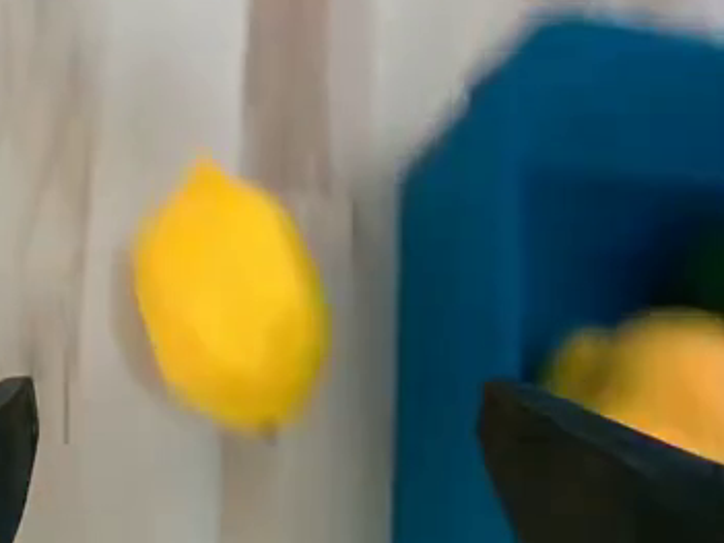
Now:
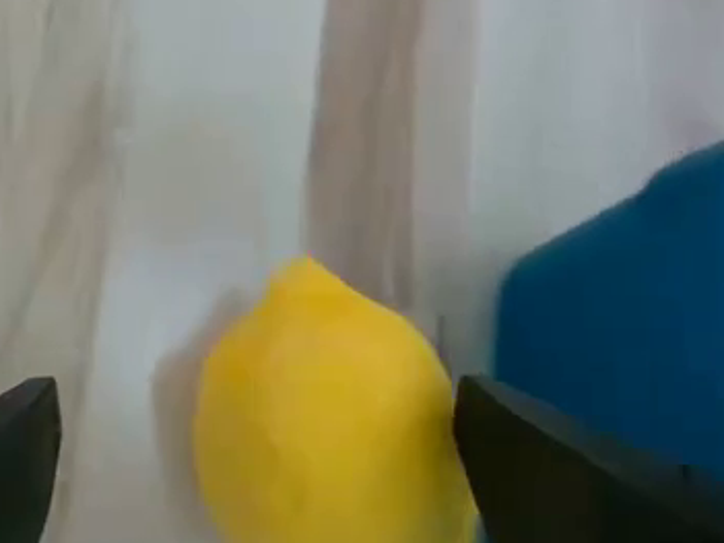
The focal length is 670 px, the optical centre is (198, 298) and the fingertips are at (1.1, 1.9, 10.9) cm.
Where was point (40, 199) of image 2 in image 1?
[41, 130]
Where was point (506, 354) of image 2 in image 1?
[408, 235]
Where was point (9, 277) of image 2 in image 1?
[22, 192]
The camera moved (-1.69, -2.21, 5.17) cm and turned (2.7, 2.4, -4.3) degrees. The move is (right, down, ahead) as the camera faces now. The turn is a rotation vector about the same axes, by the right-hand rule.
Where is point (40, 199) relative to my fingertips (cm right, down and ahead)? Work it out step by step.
In image 1: (41, 130)
Lens distortion: small
Corrected for the turn = (41, 130) rotated by (-2.7, -2.4, 4.3) degrees = (25, 149)
Disparity in y = 149 - 199 = -50 px
Pixels from centre = 149 - 298 = -149 px
Depth = (focal length * move down - pixels from centre * move ahead) / disparity = (670 * (-2.21) - (-149) * 5.17) / (-50) = (-1480.7 - (-770.33)) / (-50) = -710.37 / (-50) = 14.2 cm
Right of the camera = (x - centre x) * depth / focal length = (40 - 198) * 14.2 / 670 = -3.3 cm
Down from the camera = (y - centre y) * depth / focal length = (199 - 298) * 14.2 / 670 = -2.1 cm
From the fingertips = (right, down, depth) - fingertips = (-3.3, -2.1, 14.2) - (1.1, 1.9, 10.9) = (-4.4, -4.0, 3.3) cm
Between the fingers? no
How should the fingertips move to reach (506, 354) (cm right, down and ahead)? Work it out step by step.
In image 1: (408, 235)
Lens distortion: small
Corrected for the turn = (408, 235) rotated by (-2.7, -2.4, 4.3) degrees = (380, 282)
Disparity in x = 380 - 506 = -126 px
Pixels from centre = 380 - 198 = 182 px
Depth = (focal length * move right - pixels from centre * move ahead) / disparity = (670 * (-1.69) - 182 * 5.17) / (-126) = (-1132.3 - 940.94) / (-126) = -2073.24 / (-126) = 16.5 cm
Right of the camera = (x - centre x) * depth / focal length = (506 - 198) * 16.5 / 670 = 7.6 cm
Down from the camera = (y - centre y) * depth / focal length = (354 - 298) * 16.5 / 670 = 1.4 cm
From the fingertips = (right, down, depth) - fingertips = (7.6, 1.4, 16.5) - (1.1, 1.9, 10.9) = (6.5, -0.5, 5.6) cm
Between the fingers? no
